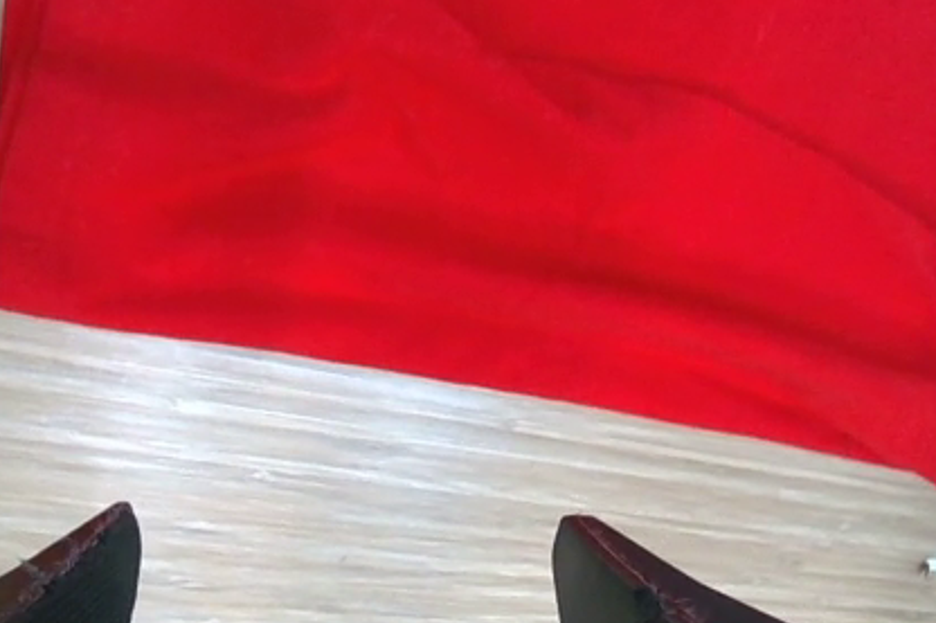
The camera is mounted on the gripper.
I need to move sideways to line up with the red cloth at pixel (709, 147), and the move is 0.13 m right.
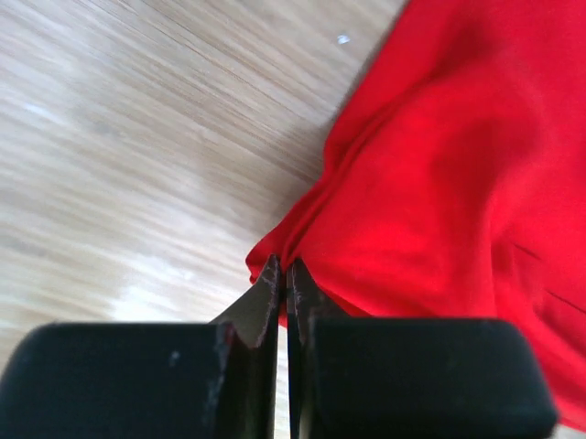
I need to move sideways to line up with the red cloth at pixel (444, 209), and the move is 0.08 m right.
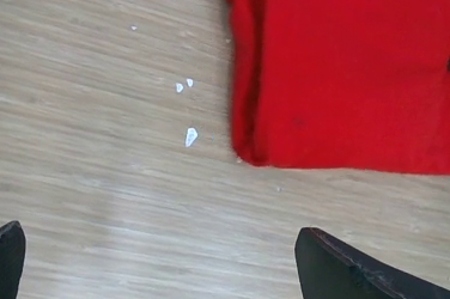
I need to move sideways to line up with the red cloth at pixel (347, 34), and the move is 0.16 m right.
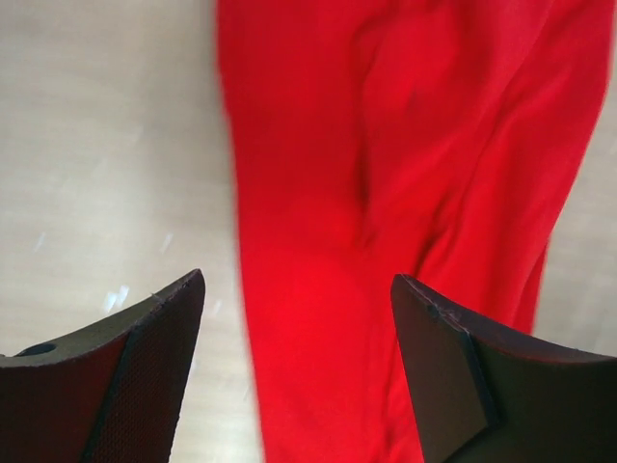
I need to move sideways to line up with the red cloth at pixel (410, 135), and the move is 0.07 m right.
